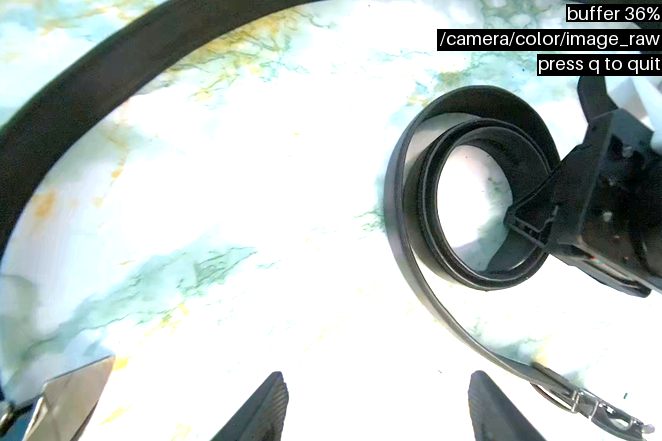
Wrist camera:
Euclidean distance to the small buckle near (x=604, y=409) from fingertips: 22 centimeters
